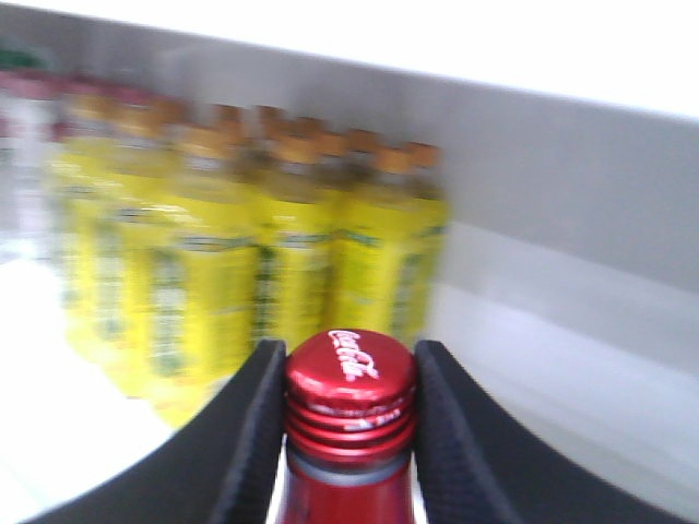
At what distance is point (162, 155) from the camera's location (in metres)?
0.391

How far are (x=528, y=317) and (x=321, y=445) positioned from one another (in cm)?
43.2

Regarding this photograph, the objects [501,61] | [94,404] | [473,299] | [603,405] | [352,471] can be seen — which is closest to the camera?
[352,471]

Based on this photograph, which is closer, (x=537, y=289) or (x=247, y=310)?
(x=247, y=310)

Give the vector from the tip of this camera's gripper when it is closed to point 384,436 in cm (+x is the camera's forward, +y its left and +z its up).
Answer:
(-1.8, -0.7, -0.6)

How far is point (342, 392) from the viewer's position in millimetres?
99

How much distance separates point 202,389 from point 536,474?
0.343m

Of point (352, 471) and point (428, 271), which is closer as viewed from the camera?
point (352, 471)

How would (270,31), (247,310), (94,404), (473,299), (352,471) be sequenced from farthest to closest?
(473,299)
(94,404)
(247,310)
(270,31)
(352,471)

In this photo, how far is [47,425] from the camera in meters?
0.395

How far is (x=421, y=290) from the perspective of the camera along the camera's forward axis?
477mm

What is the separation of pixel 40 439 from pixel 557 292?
1.382 ft

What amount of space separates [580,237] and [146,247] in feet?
1.131

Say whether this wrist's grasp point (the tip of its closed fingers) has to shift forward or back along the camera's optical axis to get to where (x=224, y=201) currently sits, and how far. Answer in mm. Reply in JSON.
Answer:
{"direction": "forward", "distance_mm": 222}

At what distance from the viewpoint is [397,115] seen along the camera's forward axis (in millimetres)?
545

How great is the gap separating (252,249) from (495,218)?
243 millimetres

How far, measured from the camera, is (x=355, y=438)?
100 mm

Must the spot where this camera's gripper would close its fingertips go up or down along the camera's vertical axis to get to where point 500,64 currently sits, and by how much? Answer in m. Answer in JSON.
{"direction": "up", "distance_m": 0.077}

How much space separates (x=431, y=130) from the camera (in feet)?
1.715

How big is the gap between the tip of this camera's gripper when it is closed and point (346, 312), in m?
0.333

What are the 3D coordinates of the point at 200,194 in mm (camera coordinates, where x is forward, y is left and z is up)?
(339, 93, 32)

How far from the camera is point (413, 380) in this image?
106mm

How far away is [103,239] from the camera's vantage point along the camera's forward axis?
40.3 centimetres

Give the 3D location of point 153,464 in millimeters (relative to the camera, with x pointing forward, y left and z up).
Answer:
(71, 25, -29)

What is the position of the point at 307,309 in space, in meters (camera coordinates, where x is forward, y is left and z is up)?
(0.411, 0.031, -0.048)

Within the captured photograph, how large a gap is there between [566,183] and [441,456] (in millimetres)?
415

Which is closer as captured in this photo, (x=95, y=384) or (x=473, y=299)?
(x=95, y=384)
